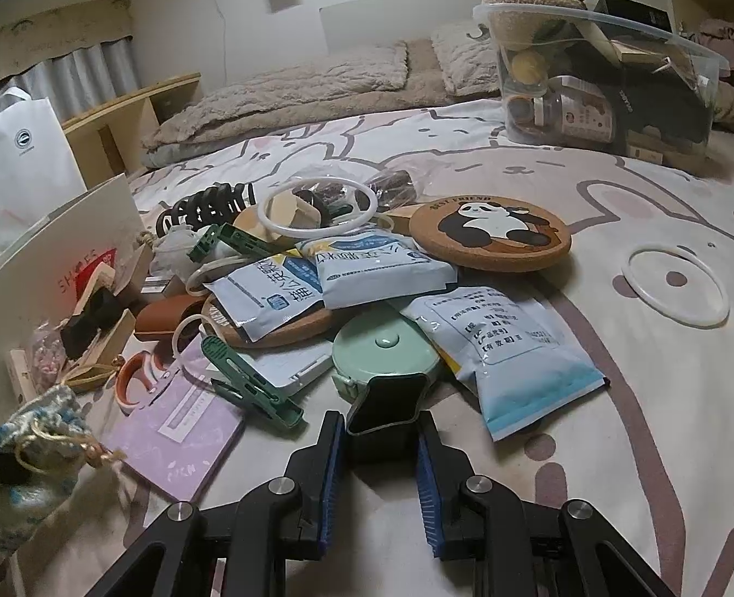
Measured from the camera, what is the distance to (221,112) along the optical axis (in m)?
0.781

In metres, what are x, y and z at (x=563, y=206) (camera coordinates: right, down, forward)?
(0.159, -0.080, 0.237)

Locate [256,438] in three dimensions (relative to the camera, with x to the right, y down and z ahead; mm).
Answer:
(-47, 57, 127)

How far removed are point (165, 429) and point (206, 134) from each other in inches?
36.98

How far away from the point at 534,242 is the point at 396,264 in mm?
74

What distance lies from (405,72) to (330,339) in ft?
2.786

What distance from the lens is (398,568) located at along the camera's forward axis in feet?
0.249

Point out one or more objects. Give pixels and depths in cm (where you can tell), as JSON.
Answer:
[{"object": "white ring", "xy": [676, 288]}, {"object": "mint round case", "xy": [384, 353], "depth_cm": 13.7}, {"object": "pouch", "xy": [26, 503]}, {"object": "small dark square cup", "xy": [384, 413], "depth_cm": 10.3}, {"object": "white shopping bag", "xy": [20, 162]}, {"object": "green clip", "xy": [250, 381], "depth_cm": 12.8}]

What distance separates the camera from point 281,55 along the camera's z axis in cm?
102.6

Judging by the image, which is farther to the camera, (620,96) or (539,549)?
(620,96)

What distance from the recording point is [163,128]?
0.879 m

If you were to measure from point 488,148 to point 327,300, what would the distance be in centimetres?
36.5

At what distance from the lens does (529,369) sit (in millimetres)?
108

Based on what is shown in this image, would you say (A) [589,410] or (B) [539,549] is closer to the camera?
(B) [539,549]

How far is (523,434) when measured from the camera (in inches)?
4.07

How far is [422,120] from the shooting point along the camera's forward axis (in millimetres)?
545

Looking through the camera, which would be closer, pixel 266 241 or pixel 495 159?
pixel 266 241

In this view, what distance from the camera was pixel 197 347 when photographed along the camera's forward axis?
0.573 feet
